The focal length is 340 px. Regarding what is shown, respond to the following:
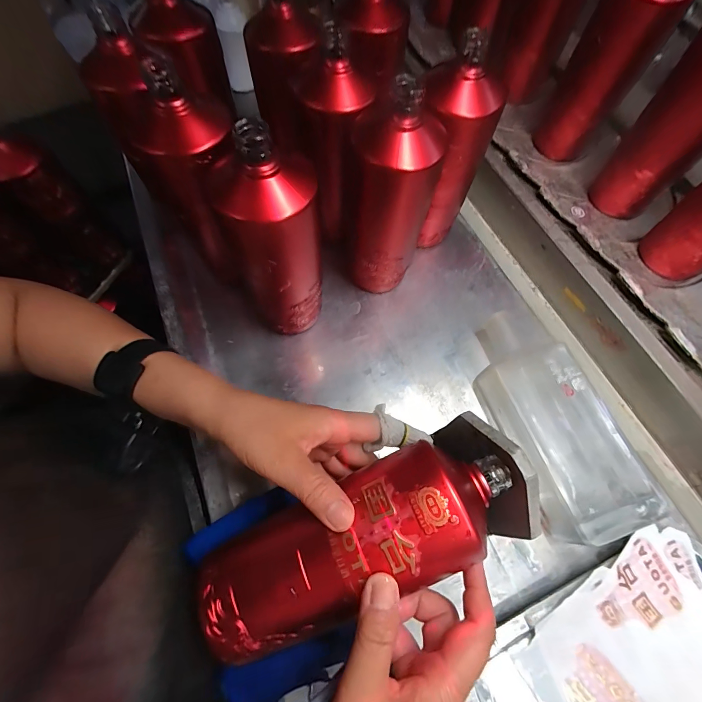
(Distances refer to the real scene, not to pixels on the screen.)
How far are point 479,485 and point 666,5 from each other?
1.711 ft

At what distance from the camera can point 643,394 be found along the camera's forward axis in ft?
1.256

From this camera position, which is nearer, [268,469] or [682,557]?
[268,469]

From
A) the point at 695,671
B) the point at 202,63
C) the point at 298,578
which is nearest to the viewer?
the point at 298,578

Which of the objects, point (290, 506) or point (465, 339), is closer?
point (290, 506)

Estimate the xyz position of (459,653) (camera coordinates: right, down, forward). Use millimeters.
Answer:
(60, 167, 189)

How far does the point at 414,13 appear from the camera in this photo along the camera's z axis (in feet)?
2.144

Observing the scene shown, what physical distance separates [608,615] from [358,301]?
374mm

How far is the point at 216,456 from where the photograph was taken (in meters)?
0.326

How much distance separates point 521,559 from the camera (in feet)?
1.022

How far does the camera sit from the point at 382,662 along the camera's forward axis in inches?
6.87

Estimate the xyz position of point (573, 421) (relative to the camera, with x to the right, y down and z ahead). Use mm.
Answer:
(207, 65, 318)

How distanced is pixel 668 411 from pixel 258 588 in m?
0.436

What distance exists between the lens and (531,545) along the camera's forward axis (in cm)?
31.6

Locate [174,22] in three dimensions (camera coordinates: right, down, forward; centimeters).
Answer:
(-17.4, -32.2, 33.5)

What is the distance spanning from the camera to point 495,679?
0.271 meters

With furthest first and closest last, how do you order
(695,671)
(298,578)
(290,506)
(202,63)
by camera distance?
1. (202,63)
2. (695,671)
3. (290,506)
4. (298,578)

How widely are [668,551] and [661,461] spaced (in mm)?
113

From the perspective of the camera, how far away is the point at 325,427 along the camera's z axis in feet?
0.783

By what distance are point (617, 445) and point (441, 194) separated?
299mm

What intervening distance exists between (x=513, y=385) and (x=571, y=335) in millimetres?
151

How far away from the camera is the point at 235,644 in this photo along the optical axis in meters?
0.204

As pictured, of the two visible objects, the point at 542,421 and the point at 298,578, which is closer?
the point at 298,578
